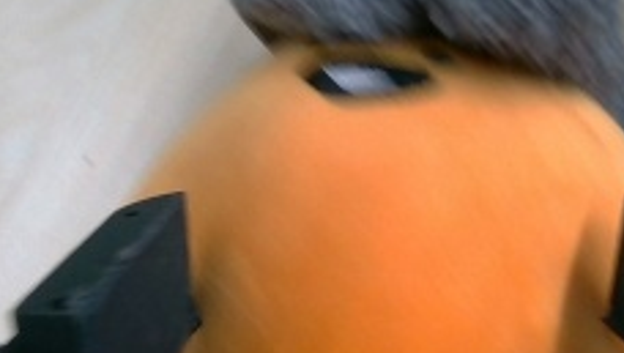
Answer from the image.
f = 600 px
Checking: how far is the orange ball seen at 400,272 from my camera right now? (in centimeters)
9.2 centimeters
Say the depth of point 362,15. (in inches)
4.9 inches
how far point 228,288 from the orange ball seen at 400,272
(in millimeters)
27 millimeters
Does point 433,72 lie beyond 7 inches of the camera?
No
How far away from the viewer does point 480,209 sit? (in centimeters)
10.3 centimeters
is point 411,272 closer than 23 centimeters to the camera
Yes
